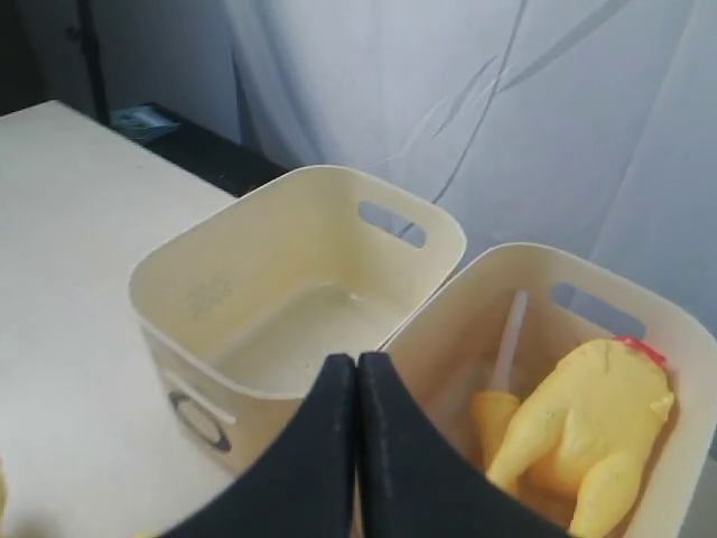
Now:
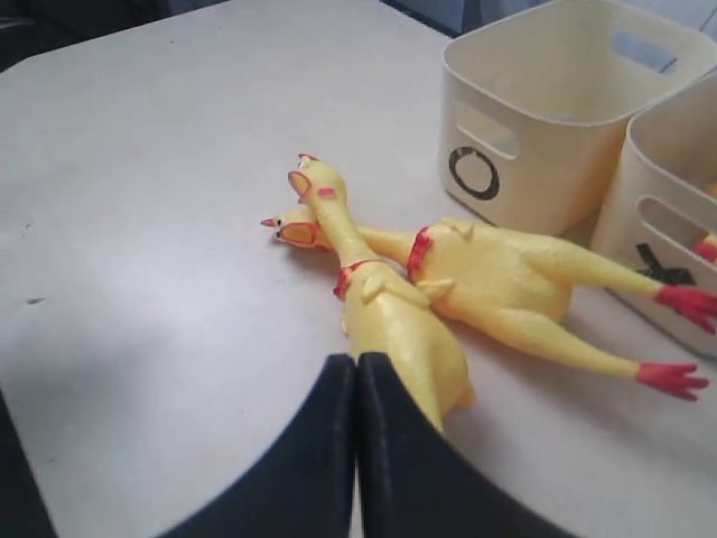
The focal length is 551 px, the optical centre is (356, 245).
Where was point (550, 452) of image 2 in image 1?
out of view
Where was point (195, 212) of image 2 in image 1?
out of view
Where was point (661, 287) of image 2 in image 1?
out of view
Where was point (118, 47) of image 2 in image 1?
out of view
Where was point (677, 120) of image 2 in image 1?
[422, 338]
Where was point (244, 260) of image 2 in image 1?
out of view
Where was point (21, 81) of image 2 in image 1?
out of view
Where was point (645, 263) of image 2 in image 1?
out of view
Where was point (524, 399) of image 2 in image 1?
out of view
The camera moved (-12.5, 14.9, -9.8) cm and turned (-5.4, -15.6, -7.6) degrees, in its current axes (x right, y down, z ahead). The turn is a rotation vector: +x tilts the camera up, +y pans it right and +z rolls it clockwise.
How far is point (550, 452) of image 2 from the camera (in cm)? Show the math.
Same point in image 1: out of view, so can't triangulate
Estimated depth ≈ 38.9 cm
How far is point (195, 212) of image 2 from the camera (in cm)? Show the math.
Same point in image 1: out of view, so can't triangulate
Estimated depth ≈ 57.9 cm
